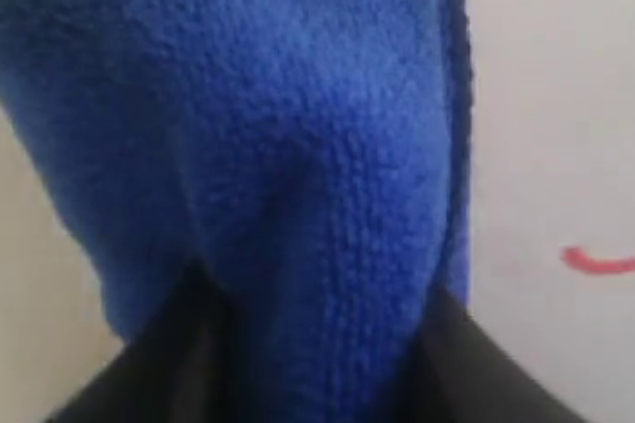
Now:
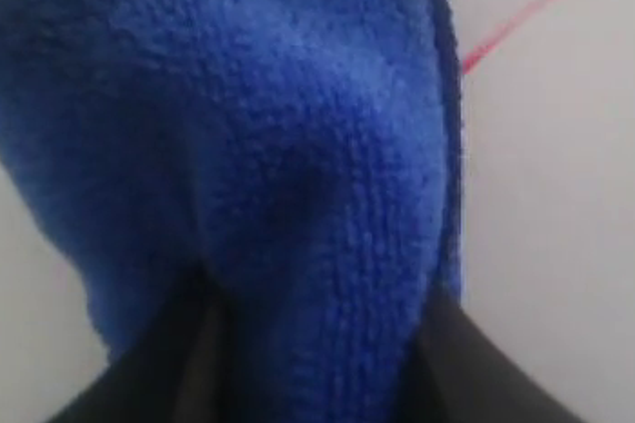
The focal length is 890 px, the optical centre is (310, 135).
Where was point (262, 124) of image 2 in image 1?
moved
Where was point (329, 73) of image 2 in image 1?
moved
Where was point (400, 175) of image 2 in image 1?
moved
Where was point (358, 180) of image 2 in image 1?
moved
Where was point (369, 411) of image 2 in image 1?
moved
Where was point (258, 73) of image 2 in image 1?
moved
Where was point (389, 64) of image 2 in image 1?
moved
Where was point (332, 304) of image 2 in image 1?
moved
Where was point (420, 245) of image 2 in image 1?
moved
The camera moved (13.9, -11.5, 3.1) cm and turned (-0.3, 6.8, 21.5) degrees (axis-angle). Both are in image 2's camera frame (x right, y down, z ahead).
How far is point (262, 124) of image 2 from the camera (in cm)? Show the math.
Match in image 1: it moved, so can't triangulate
Depth by eye ~ 9.9 cm
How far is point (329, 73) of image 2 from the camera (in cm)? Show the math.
Match in image 1: it moved, so can't triangulate
Depth by eye ~ 10.1 cm
